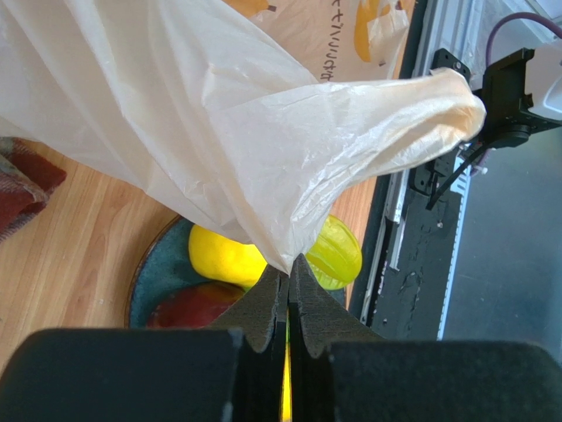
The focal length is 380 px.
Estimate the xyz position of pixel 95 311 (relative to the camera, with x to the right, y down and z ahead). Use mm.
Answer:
(-145, 79, 299)

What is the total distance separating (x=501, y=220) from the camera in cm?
57.1

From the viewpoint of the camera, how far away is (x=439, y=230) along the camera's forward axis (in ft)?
1.63

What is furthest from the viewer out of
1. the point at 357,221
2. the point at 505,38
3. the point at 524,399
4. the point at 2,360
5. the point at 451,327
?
the point at 505,38

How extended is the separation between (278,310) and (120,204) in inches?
10.08

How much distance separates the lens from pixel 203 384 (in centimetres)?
3.1

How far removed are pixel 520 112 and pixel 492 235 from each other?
247mm

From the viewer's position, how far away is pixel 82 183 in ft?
0.97

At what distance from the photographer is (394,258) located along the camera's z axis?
0.46 metres

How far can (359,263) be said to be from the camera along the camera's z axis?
1.153 feet

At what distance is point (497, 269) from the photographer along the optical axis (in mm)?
563

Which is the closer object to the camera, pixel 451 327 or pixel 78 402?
pixel 78 402

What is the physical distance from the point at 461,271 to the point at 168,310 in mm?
412

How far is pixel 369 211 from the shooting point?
0.44 meters

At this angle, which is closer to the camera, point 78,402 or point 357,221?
point 78,402

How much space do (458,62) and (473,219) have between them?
0.719ft

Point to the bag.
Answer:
[201, 132]

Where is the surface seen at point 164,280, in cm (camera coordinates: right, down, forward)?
(-9.3, 5.5, 30.5)
